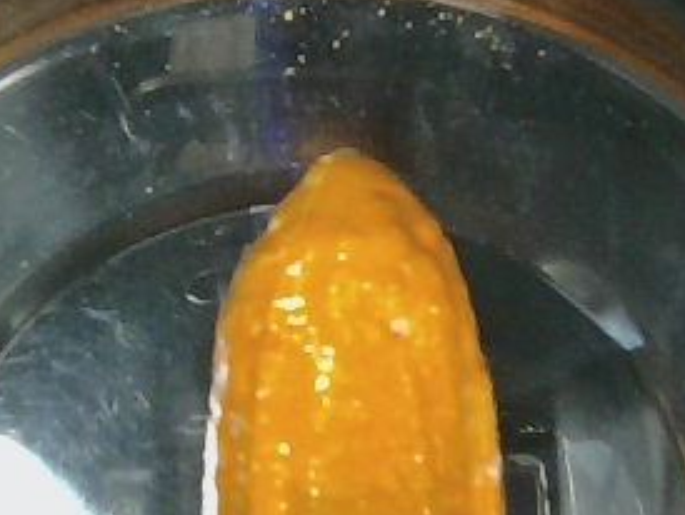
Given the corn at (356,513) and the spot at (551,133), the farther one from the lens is the spot at (551,133).
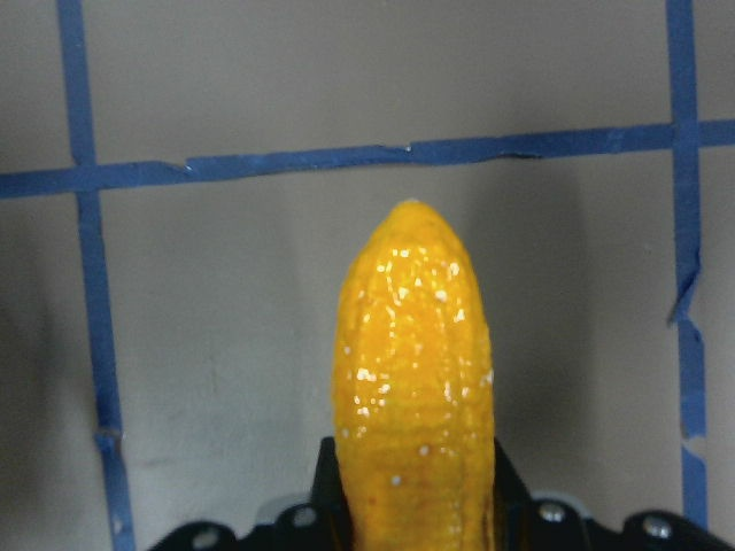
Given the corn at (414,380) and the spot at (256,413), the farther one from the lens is the spot at (256,413).
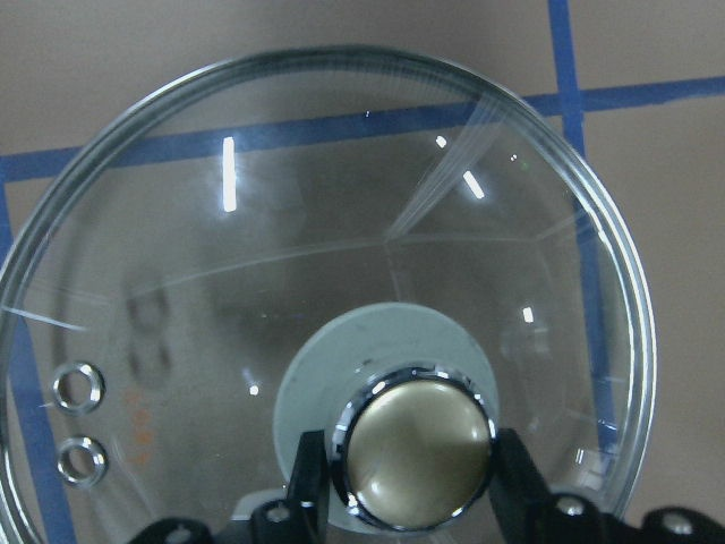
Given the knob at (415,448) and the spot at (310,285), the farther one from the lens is the spot at (310,285).
